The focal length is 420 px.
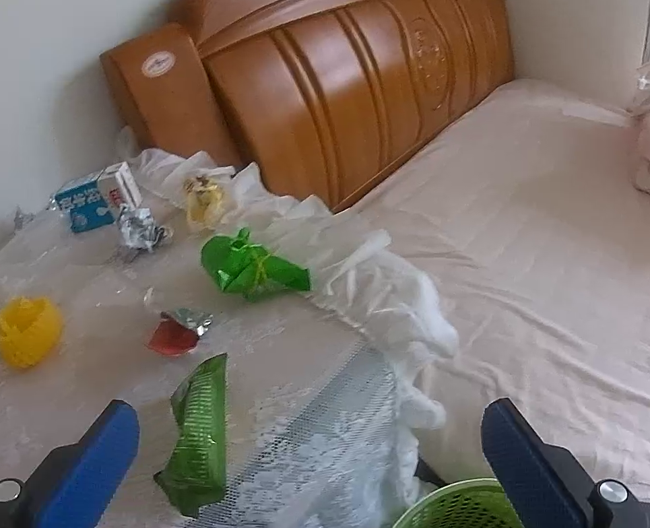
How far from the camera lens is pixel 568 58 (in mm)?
1297

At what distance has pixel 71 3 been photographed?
18.96 inches

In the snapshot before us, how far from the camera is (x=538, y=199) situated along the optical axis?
0.90 metres

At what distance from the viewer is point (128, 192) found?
48.3 centimetres

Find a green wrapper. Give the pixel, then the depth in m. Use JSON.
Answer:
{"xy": [199, 444], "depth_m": 0.237}

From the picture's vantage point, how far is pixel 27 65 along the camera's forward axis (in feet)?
1.56

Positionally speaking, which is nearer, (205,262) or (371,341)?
(371,341)

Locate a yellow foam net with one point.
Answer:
[27,331]

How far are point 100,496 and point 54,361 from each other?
0.34 metres

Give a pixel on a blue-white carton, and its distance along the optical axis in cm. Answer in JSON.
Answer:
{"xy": [95, 205], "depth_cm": 47.4}

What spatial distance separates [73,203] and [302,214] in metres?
0.31

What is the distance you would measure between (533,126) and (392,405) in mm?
1145

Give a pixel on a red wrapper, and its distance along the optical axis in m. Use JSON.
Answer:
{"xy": [176, 333], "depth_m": 0.334}

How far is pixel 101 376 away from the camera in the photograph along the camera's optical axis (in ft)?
1.06

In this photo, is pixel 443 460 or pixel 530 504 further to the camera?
pixel 443 460

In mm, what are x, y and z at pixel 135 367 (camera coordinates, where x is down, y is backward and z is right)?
(89, -328, -165)

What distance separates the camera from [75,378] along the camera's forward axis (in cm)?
32.5

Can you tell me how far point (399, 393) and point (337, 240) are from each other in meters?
0.15

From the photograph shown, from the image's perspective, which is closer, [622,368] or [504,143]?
[622,368]

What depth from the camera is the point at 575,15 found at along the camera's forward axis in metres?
1.17

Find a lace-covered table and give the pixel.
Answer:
(283, 450)

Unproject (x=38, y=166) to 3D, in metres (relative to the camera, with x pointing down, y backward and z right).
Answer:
(-0.171, -0.560, -0.473)

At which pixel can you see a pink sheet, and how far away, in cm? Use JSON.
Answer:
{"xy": [613, 282], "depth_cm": 70.1}
